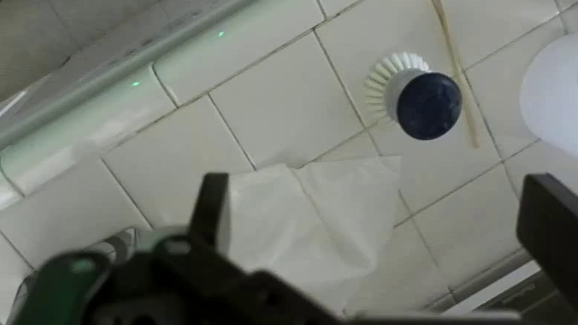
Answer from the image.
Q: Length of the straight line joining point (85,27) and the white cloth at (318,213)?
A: 104.5 centimetres
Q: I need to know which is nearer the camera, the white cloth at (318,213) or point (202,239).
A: point (202,239)
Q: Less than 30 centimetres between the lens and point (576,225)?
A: yes
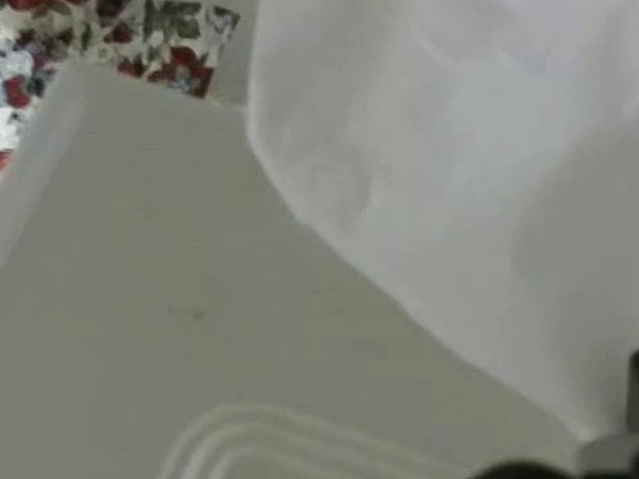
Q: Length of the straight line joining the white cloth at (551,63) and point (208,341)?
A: 8.9 centimetres
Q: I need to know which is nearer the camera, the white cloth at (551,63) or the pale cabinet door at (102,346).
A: the white cloth
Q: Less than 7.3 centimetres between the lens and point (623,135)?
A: no
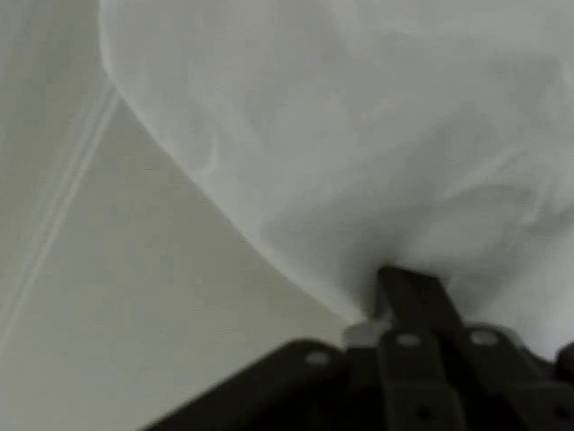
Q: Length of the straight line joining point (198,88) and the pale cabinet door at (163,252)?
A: 4.8 centimetres
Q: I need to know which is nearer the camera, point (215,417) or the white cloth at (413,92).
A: point (215,417)
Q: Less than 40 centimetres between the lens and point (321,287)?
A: yes
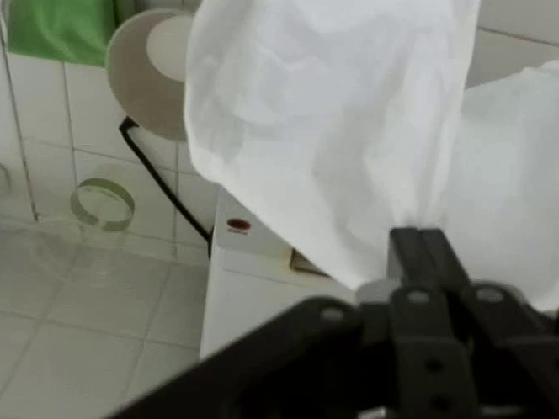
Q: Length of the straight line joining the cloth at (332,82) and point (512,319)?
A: 8.0 centimetres
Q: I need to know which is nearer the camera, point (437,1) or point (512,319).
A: point (512,319)
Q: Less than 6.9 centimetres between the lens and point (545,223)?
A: no
